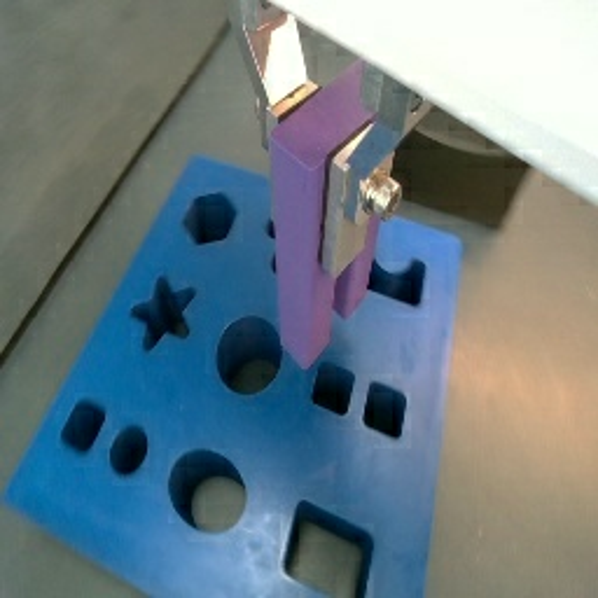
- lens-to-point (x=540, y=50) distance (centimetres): 6.5
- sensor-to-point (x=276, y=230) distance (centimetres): 14.9
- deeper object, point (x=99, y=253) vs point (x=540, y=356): point (x=99, y=253)
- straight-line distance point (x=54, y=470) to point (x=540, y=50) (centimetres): 25.6
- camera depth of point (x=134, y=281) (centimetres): 26.4
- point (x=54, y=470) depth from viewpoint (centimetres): 21.0
